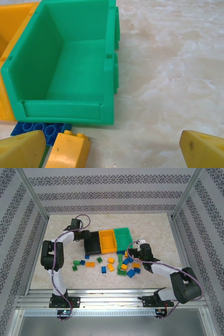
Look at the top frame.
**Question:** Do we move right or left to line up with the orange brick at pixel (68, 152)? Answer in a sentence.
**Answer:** To grasp the orange brick at pixel (68, 152), the jaws have to slide left.

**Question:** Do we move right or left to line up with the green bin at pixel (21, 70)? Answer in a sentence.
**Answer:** To grasp the green bin at pixel (21, 70), the jaws have to slide left.

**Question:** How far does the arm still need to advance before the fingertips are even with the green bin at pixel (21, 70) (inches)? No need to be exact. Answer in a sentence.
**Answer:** To be level with the green bin at pixel (21, 70), the gripper must still advance 3in.

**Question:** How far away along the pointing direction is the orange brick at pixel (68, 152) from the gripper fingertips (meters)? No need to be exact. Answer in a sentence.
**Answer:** The remaining forward travel before the fingers are even with the orange brick at pixel (68, 152) is 0.03m.

